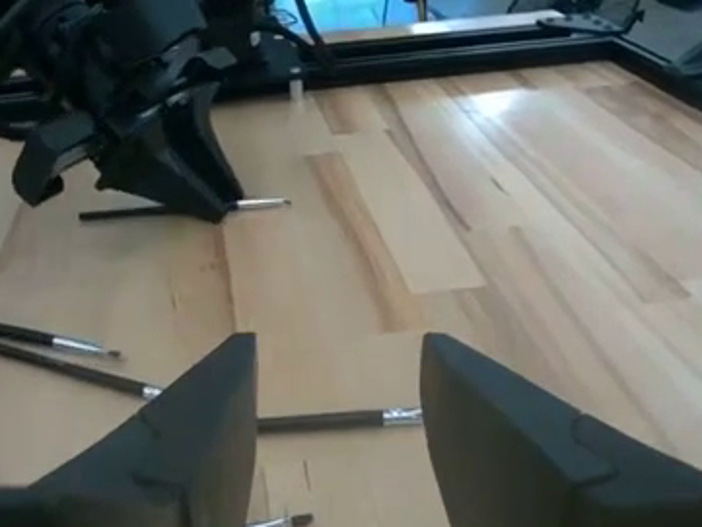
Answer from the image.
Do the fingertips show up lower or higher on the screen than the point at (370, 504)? Higher
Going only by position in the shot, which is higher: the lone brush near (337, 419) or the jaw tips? The jaw tips
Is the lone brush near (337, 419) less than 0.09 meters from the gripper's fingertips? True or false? False
